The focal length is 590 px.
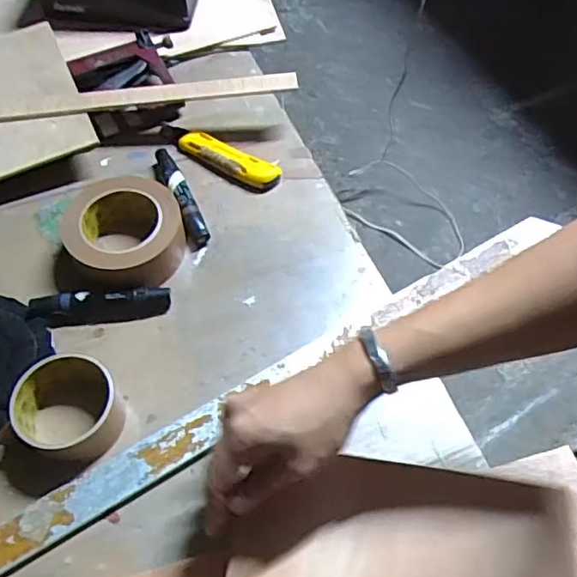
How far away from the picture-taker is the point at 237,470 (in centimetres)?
40.1

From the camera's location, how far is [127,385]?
1.805 feet

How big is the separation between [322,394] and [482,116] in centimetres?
171.3

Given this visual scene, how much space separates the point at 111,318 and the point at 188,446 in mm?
154

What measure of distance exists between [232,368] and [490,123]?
5.213 ft

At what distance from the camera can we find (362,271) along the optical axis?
2.032ft

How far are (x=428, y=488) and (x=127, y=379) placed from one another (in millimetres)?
283

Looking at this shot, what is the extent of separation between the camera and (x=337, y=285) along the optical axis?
60.7 cm

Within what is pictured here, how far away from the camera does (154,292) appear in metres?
0.58

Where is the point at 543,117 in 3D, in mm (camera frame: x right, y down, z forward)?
(818, -549, 1857)

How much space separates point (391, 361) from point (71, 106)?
0.50m

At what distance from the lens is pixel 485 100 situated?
1.94 m

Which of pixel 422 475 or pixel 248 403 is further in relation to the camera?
pixel 422 475

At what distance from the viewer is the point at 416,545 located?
438 mm

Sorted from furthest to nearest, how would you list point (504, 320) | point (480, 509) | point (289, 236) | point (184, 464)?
1. point (289, 236)
2. point (184, 464)
3. point (480, 509)
4. point (504, 320)

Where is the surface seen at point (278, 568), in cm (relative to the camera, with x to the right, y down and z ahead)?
(-0.7, 20.3, 43.4)

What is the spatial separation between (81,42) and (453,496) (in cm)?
71.8

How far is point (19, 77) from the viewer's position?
717 mm

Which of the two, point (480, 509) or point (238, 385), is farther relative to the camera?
point (238, 385)

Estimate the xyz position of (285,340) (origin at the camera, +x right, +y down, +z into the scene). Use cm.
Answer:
(-0.3, 5.0, 57.2)

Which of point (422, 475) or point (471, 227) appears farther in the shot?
point (471, 227)

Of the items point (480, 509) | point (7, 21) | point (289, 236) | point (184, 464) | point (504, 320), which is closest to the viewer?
point (504, 320)

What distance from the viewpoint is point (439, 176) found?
1.69 metres
